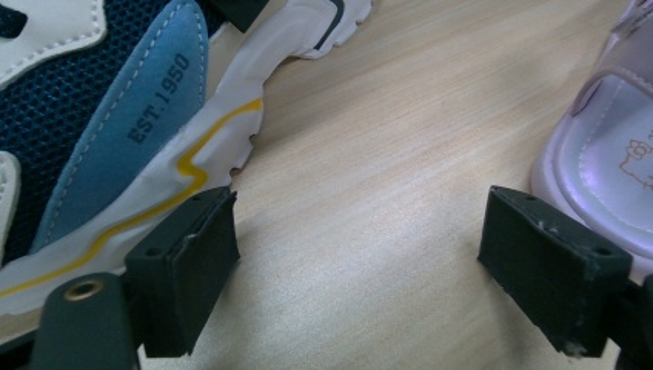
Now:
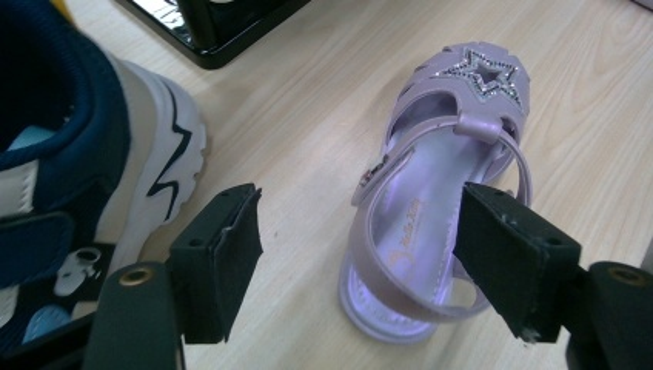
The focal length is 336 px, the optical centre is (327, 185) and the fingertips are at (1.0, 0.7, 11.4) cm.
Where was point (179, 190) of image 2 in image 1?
[340, 21]
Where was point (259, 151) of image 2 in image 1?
[436, 23]
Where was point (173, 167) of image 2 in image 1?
out of view
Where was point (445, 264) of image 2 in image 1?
out of view
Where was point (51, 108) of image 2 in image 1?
out of view
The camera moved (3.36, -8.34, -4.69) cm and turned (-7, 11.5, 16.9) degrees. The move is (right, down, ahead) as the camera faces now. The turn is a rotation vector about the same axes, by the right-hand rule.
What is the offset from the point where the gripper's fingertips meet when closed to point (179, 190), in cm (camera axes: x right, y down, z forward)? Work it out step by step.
In image 1: (340, 21)
Lens distortion: small
Without the rotation = (340, 21) rotated by (7, -11.5, -16.9) degrees = (211, -24)
Disparity in y = -24 - 190 = -214 px
Pixels from centre = -24 - 185 = -209 px
Depth = (focal length * move down - pixels from centre * move ahead) / disparity = (336 * (-8.34) - (-209) * (-4.69)) / (-214) = (-2802.24 - 980.21) / (-214) = -3782.45 / (-214) = 17.7 cm
Right of the camera = (x - centre x) * depth / focal length = (179 - 327) * 17.7 / 336 = -7.8 cm
Down from the camera = (y - centre y) * depth / focal length = (190 - 185) * 17.7 / 336 = 0.3 cm
Offset = (right, down, depth) - fingertips = (-7.8, 0.3, 17.7) - (1.0, 0.7, 11.4) = (-8.8, -0.4, 6.3) cm
Would closing now pinch that exact spot? no
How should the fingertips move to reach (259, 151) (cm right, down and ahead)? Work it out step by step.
In image 1: (436, 23)
Lens distortion: small
Without the rotation = (436, 23) rotated by (7, -11.5, -16.9) degrees = (312, -41)
Disparity in y = -41 - 151 = -192 px
Pixels from centre = -41 - 185 = -226 px
Depth = (focal length * move down - pixels from centre * move ahead) / disparity = (336 * (-8.34) - (-226) * (-4.69)) / (-192) = (-2802.24 - 1059.94) / (-192) = -3862.18 / (-192) = 20.1 cm
Right of the camera = (x - centre x) * depth / focal length = (259 - 327) * 20.1 / 336 = -4.1 cm
Down from the camera = (y - centre y) * depth / focal length = (151 - 185) * 20.1 / 336 = -2.0 cm
Offset = (right, down, depth) - fingertips = (-4.1, -2.0, 20.1) - (1.0, 0.7, 11.4) = (-5.1, -2.7, 8.7) cm
Would closing now pinch that exact spot? no
